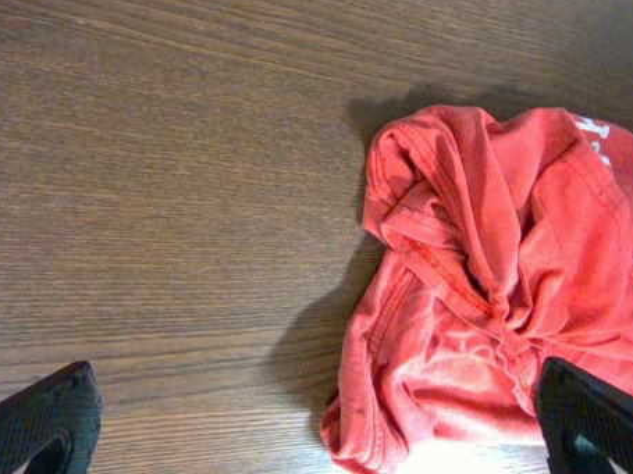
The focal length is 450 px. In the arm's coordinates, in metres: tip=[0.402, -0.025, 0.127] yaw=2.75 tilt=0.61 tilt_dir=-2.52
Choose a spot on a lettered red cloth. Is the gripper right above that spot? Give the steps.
Lettered red cloth: at (540, 221)
Where the gripper would land: (222, 304)
Gap right in the image ~ 0.173 m
Gap up in the image ~ 0.045 m
Image right, in the arm's axes = (cos(yaw), sin(yaw)) = (cos(2.75), sin(2.75)) = (-0.924, 0.382)
Image up, in the arm's axes = (-sin(yaw), cos(yaw)) = (-0.382, -0.924)
Move = gap right * image right + gap up * image up = 0.173 * (-0.924, 0.382) + 0.045 * (-0.382, -0.924) = (-0.177, 0.025) m
Goal = tip + move = (0.402, -0.025) + (-0.177, 0.025) = (0.225, 0.000) m
Length of the move = sqrt((-0.177)**2 + 0.025**2) = 0.179 m
Lined up (within 0.02 m)? 0.179 >= 0.02, so no
